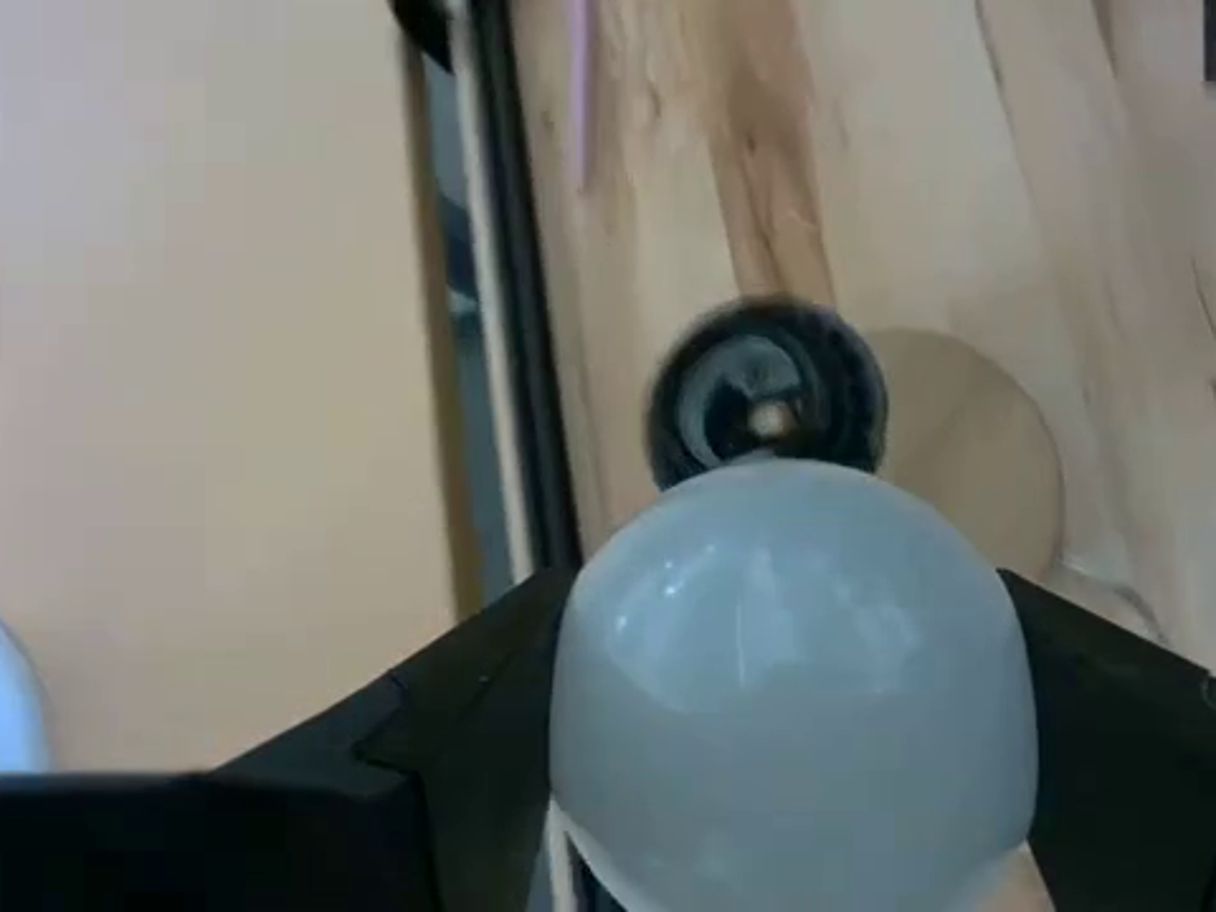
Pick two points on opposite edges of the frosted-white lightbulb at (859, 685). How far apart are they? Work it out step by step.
Real size ≈ 5.0 cm
Edges: (553, 685), (1032, 685)
Size in pixels = 1032 − 553 = 479 px
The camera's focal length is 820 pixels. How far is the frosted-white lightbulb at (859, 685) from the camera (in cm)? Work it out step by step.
Depth = focal length × real size ÷ size in pixels = 820 × 5.0 ÷ 479 = 8.6 cm
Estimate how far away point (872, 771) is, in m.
0.078
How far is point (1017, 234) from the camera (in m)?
0.350
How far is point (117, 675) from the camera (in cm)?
51.2
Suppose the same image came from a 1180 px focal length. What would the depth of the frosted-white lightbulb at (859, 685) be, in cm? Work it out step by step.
Depth = focal length × real size ÷ size in pixels = 1180 × 5.0 ÷ 479 = 12.3 cm
